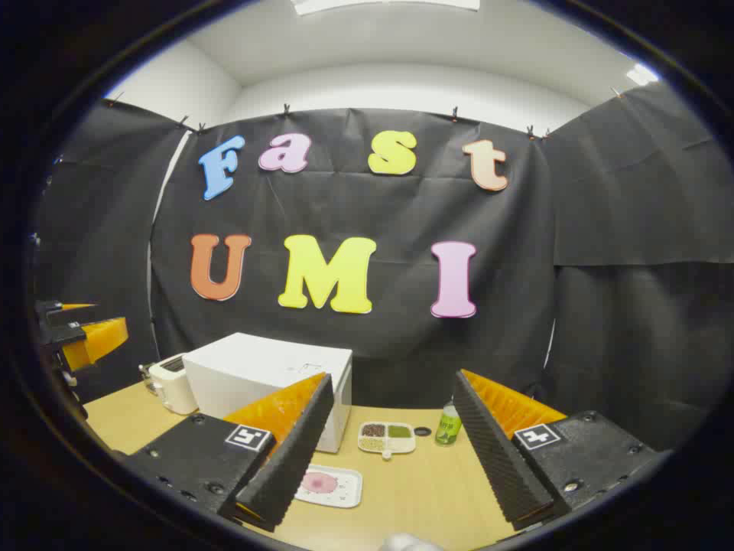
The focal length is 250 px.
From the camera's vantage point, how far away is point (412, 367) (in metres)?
0.847

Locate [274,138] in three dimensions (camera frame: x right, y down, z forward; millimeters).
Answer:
(-435, -706, 888)

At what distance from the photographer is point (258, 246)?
2.919ft

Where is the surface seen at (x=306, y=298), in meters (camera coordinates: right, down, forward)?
(-0.228, 0.095, 0.903)

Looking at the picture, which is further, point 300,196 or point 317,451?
point 300,196

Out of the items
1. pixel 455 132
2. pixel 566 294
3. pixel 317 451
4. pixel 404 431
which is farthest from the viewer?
pixel 455 132

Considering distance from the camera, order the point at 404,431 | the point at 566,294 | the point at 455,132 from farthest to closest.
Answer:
the point at 455,132, the point at 566,294, the point at 404,431

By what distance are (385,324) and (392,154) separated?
77.5 cm

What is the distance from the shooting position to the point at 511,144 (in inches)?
33.40

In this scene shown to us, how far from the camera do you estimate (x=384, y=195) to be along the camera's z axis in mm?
888

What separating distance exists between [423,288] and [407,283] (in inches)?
2.40

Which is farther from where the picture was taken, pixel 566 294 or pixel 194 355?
pixel 566 294

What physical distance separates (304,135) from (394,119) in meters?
0.410

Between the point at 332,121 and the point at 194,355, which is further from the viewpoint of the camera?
the point at 332,121

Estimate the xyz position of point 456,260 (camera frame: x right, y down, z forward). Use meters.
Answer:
(0.322, -0.063, 0.846)

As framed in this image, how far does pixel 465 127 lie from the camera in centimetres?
88.7

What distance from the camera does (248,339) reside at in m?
0.743

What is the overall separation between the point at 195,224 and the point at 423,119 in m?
1.180

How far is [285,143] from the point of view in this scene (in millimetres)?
901

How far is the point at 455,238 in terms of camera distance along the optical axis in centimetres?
86.0

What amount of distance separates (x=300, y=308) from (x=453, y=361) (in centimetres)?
62.0

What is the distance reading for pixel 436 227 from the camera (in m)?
0.872

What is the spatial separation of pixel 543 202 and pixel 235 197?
4.318 feet
